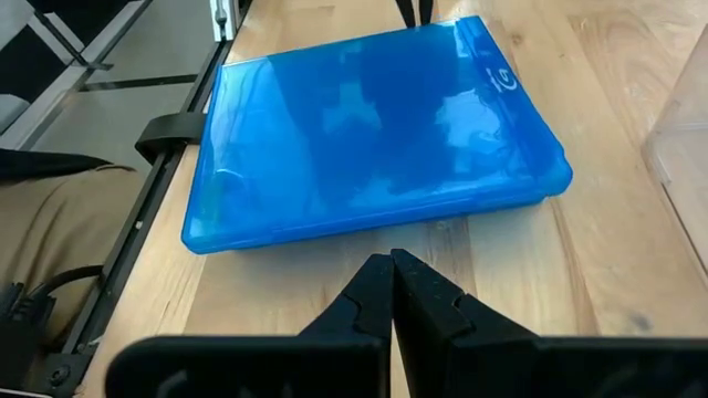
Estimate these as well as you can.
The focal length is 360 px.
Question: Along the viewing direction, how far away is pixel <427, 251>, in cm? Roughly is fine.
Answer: Estimated at 18 centimetres.

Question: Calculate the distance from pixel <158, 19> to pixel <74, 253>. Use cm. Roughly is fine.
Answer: Around 240 centimetres.

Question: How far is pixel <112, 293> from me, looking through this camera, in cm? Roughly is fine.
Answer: Estimated at 20 centimetres.

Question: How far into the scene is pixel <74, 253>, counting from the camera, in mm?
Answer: 516 millimetres, roughly.

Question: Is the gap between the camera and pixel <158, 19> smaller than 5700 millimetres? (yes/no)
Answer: Yes.

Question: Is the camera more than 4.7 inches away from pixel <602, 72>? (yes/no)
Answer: Yes.

